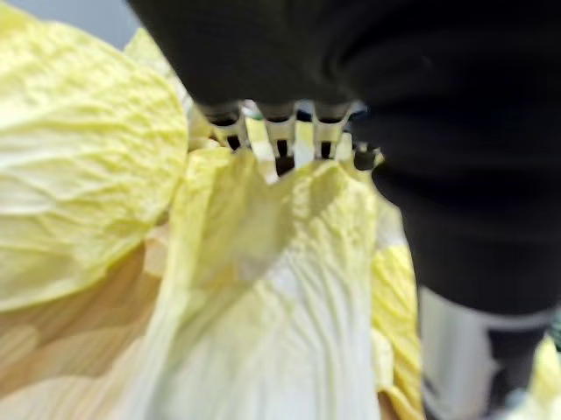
Query: Looking at this photo, what's the depth of pixel (208, 332) (mm)? Format: JSON
Result: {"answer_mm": 110}
Query: Quick sanity check: pixel (189, 161) more than 80 mm out from the camera? Format: JSON
Result: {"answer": true}
Query: Okay, pixel (489, 404) versus pixel (41, 258): which one's closer to the camera? Format: JSON
Result: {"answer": "pixel (489, 404)"}
